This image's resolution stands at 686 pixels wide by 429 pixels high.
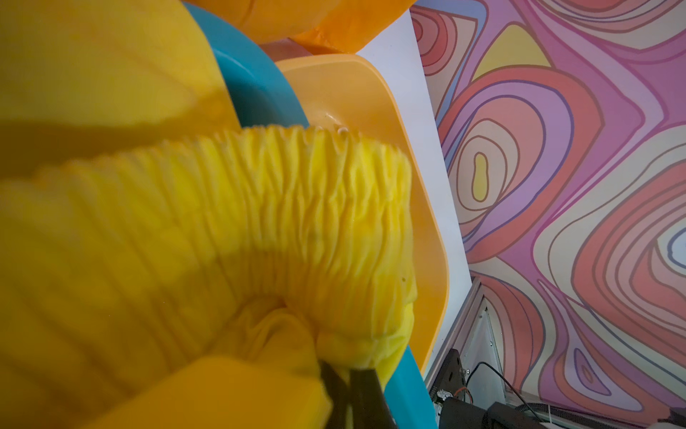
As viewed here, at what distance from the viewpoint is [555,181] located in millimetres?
421

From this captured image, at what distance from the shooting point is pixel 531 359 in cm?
52.8

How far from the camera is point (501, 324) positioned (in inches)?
21.61

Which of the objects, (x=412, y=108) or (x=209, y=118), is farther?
(x=412, y=108)

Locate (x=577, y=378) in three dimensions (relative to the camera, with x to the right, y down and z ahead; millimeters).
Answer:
(469, 314, 481)

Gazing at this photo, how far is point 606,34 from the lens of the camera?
34.5 centimetres

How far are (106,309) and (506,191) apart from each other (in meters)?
0.564

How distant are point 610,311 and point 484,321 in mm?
201

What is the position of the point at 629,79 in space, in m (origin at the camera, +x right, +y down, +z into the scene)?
(0.406, -0.176, 0.341)

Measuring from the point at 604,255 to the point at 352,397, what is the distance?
21.74 inches

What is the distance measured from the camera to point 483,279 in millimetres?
550

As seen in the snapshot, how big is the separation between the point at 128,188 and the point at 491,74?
55.7 centimetres

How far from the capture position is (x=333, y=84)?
0.200 meters

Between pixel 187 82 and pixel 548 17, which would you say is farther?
pixel 548 17

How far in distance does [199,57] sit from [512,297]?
64.1 centimetres

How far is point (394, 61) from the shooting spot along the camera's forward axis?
1.249ft

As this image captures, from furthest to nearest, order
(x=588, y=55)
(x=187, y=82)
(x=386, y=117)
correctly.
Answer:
(x=588, y=55)
(x=386, y=117)
(x=187, y=82)

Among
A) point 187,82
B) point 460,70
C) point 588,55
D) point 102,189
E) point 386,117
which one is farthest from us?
point 460,70

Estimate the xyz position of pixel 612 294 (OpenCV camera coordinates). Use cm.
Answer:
(45.9, 13.3, 41.0)

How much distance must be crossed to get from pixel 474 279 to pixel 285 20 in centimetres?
58.8

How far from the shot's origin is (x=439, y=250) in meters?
0.268

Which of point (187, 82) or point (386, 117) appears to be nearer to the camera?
point (187, 82)

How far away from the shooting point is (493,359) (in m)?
0.539
